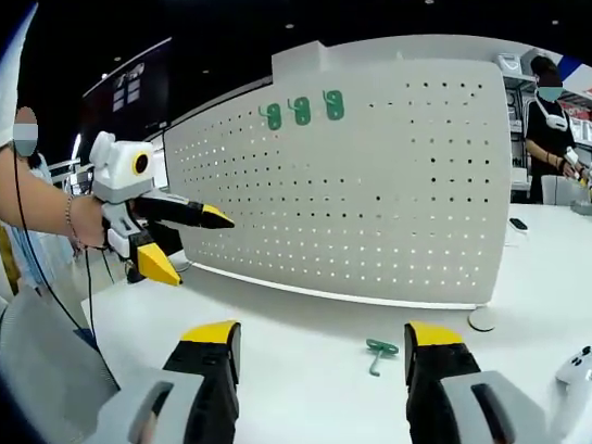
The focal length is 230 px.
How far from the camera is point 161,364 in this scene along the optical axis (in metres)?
0.250

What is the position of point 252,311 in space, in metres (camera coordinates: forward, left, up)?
(0.384, 0.080, -0.158)

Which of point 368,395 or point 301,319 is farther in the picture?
point 301,319

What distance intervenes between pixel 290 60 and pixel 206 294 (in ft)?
10.221

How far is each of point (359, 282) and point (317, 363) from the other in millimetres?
154

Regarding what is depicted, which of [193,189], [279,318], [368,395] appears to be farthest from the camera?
[193,189]

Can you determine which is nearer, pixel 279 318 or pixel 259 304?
pixel 279 318

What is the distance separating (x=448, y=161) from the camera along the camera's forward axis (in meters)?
0.240

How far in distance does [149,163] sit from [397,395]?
1.264ft

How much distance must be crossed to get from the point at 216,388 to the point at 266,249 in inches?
14.97

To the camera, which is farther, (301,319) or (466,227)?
(301,319)

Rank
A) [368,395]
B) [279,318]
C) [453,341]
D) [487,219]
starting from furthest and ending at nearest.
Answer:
[279,318], [487,219], [368,395], [453,341]

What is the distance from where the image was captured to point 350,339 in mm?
286

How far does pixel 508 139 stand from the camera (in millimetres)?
185

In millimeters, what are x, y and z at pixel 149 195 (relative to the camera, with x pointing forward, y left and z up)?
(252, 191, 32)

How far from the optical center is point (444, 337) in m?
0.076

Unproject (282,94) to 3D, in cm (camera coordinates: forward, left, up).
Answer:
(32.5, 2.5, 20.1)

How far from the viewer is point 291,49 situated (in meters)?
2.473

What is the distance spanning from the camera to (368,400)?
184mm

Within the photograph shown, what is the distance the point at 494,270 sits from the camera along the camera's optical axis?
0.239 meters

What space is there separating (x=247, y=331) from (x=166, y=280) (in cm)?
20.2

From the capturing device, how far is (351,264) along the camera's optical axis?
1.165 feet

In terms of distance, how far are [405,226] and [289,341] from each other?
234mm
